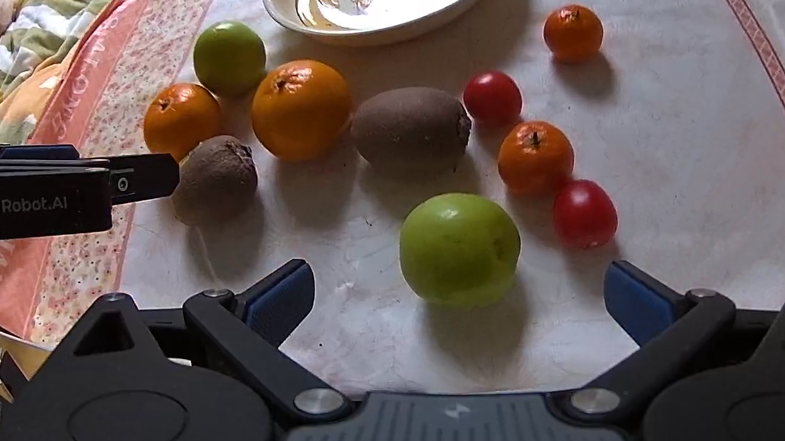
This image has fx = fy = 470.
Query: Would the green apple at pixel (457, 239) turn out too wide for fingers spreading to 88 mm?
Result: no
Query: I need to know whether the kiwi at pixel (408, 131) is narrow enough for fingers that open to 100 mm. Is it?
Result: yes
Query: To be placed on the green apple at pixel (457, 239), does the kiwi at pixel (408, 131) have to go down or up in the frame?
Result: down
